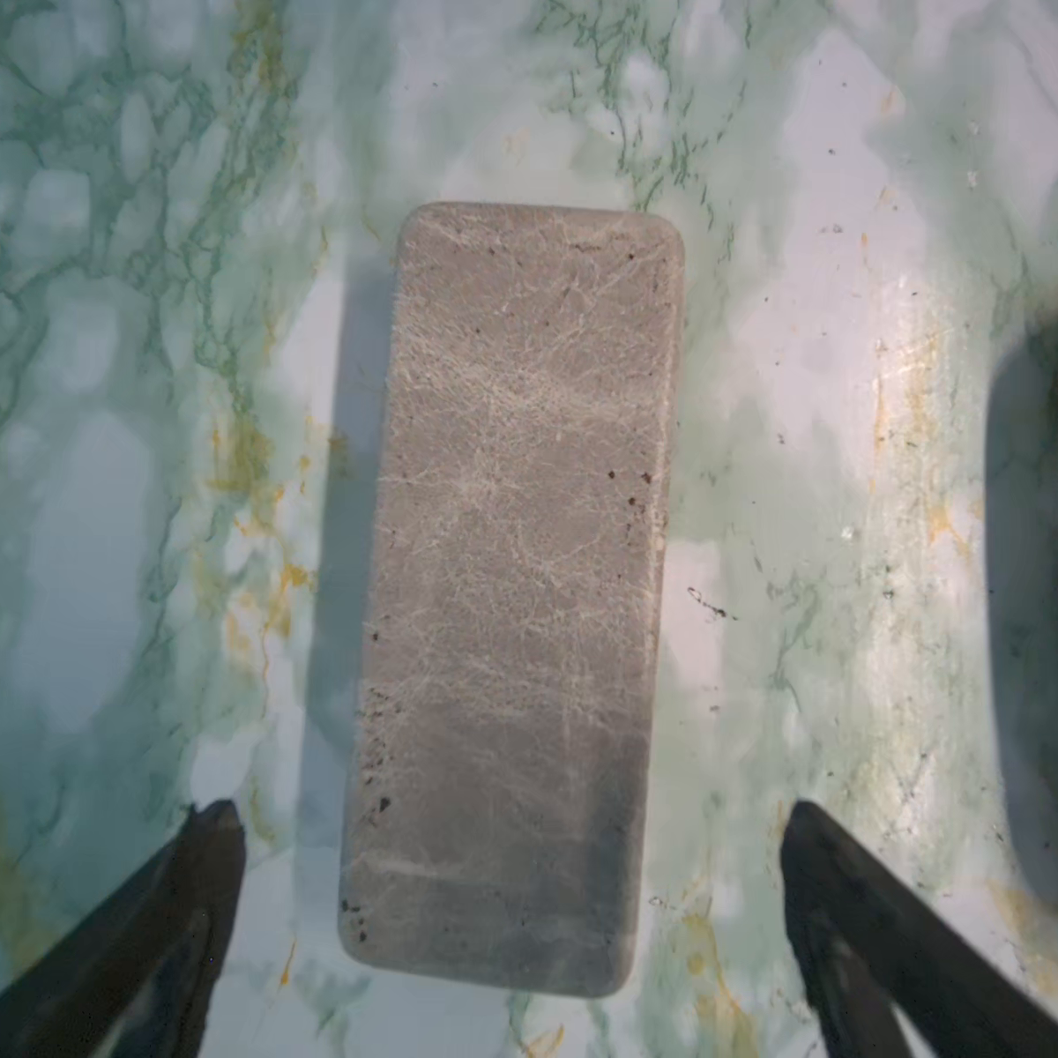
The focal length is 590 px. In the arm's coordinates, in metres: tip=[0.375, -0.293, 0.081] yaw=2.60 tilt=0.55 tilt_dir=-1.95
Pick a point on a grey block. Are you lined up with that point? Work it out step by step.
Grey block: at (494, 809)
Where the gripper would land: (518, 755)
Gap right in the image ≈ -0.005 m
Gap up in the image ≈ -0.011 m
Image right, in the arm's axes = (cos(yaw), sin(yaw)) = (cos(2.60), sin(2.60)) = (-0.857, 0.516)
Image up, in the arm's axes = (-sin(yaw), cos(yaw)) = (-0.516, -0.857)
Move = gap right × image right + gap up × image up = -0.005 × (-0.857, 0.516) + (-0.011) × (-0.516, -0.857) = (0.010, 0.007) m
Goal = tip + move = (0.375, -0.293) + (0.010, 0.007) = (0.385, -0.286) m
Length of the move = √(0.010² + 0.007²) = 0.012 m
Lined up (within 0.02 m)? 0.012 < 0.02, so yes
